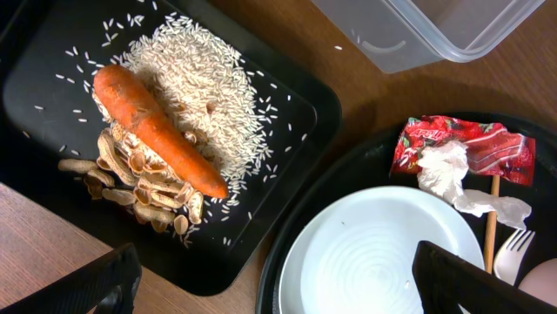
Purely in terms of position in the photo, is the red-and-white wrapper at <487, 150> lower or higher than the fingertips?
Higher
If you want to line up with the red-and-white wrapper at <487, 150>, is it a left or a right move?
Right
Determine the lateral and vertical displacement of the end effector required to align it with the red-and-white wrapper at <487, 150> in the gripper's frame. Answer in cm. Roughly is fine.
19cm to the right / 3cm down
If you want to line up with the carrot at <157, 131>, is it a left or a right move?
Left
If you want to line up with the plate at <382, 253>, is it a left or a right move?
Right
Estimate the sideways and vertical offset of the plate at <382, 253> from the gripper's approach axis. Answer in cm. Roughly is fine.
10cm to the right / 12cm down
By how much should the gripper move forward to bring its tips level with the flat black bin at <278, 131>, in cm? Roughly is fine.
16cm
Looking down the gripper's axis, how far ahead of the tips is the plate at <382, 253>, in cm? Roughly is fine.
13cm
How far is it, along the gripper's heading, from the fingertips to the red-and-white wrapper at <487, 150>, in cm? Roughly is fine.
16cm
